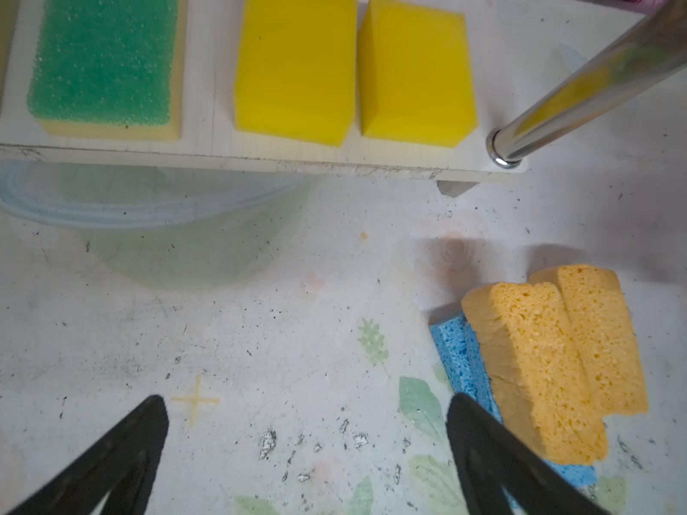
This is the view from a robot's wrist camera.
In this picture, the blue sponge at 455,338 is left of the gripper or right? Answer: Right
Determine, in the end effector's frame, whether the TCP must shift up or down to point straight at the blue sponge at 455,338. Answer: Down
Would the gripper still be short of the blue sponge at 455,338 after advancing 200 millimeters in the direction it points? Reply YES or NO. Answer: NO
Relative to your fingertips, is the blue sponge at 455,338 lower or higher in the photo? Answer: Higher
